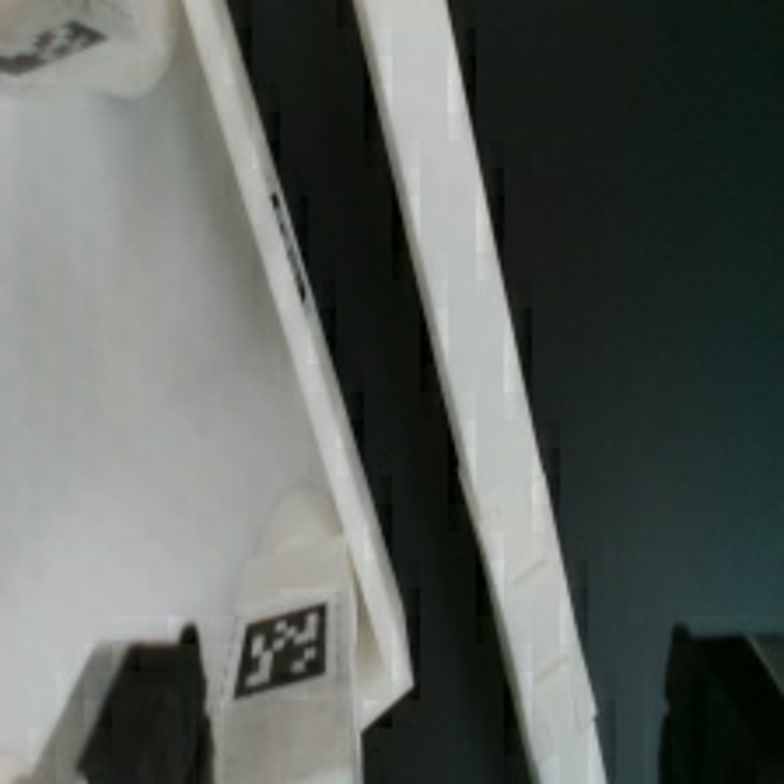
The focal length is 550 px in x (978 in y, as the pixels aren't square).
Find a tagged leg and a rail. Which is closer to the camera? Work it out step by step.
Tagged leg: pixel (299, 631), depth ≈ 13.5 cm
Rail: pixel (491, 421), depth ≈ 16.4 cm
Comparison: 13.5 < 16.4
Closer to the camera: tagged leg
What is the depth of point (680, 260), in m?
0.193
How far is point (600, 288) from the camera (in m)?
0.191
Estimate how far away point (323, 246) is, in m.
0.179
